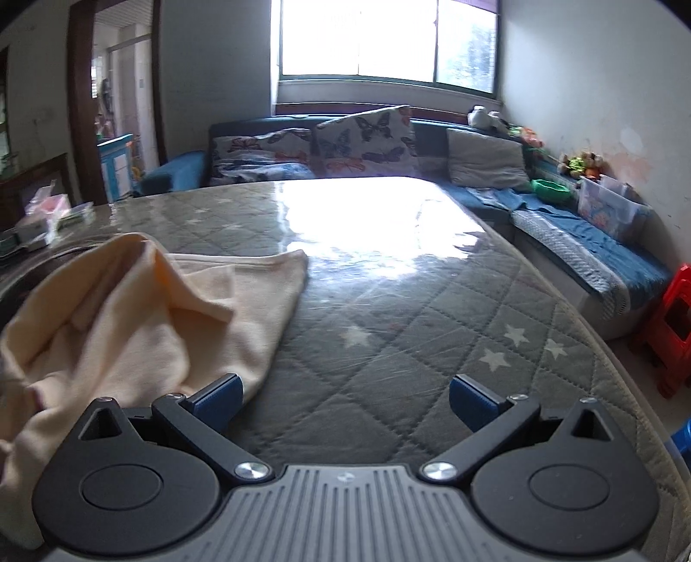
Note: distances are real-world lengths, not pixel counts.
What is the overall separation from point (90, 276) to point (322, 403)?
0.195m

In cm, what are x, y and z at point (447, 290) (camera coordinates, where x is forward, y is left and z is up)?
(27.2, -8.9, 0.8)

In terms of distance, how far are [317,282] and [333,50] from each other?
2.709m

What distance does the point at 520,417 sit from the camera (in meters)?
0.071

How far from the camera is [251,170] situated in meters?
1.540

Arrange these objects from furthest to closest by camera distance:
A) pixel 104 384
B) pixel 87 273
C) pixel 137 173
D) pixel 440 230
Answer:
pixel 137 173 → pixel 440 230 → pixel 87 273 → pixel 104 384

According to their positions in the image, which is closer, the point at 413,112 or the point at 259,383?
the point at 259,383

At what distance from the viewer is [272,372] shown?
0.635 feet

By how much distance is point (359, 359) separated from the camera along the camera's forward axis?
20.5 centimetres

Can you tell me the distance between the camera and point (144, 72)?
266.6 centimetres

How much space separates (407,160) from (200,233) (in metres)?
1.691

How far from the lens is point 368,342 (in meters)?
0.219

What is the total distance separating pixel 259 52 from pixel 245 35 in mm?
160

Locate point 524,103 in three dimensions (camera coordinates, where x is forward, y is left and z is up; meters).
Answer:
(1.988, -1.479, 1.636)

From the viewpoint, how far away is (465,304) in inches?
10.11

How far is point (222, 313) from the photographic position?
0.205 metres

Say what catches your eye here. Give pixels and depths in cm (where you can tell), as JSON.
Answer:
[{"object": "quilted star-patterned table cover", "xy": [415, 329], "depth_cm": 23.0}, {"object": "red stool", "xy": [674, 329]}]

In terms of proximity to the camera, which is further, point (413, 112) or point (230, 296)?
point (413, 112)
